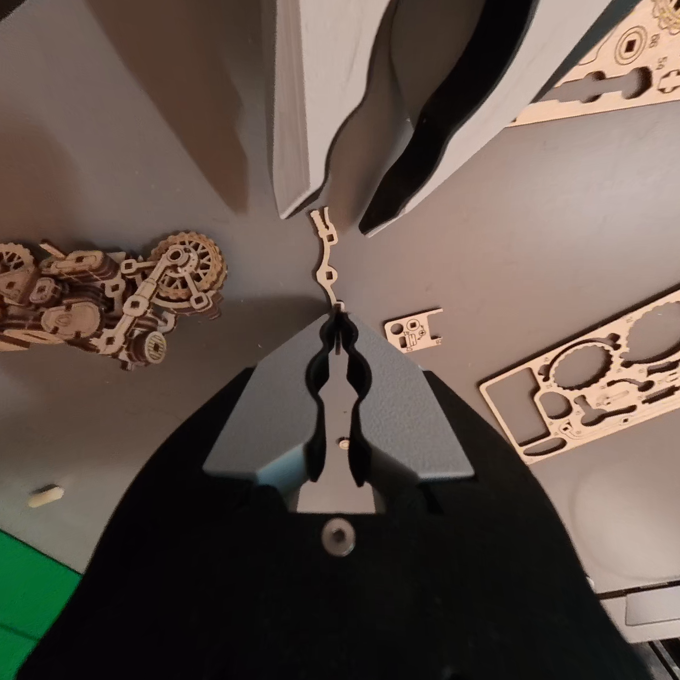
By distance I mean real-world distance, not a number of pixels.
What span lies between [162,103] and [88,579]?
6.05 inches

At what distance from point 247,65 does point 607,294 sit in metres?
0.200

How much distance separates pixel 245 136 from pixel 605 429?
0.903 ft

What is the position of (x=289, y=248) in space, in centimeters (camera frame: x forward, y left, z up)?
(14.2, 2.5, 4.6)

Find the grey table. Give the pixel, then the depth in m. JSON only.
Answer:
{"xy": [515, 257], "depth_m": 0.144}

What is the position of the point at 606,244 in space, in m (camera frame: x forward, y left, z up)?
(0.140, -0.131, 0.047)

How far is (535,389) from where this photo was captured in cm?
18.3

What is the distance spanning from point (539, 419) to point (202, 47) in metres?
0.265

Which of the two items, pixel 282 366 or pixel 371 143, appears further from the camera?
pixel 371 143

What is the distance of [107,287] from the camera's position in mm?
124

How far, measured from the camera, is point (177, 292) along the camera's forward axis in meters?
0.124

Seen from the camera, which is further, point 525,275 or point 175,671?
point 525,275

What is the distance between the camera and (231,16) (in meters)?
0.103

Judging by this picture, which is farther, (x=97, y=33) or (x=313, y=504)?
(x=313, y=504)

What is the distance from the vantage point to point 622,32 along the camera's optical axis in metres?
0.102

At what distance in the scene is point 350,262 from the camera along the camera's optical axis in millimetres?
145

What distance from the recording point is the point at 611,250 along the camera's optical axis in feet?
0.464

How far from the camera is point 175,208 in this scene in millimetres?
133
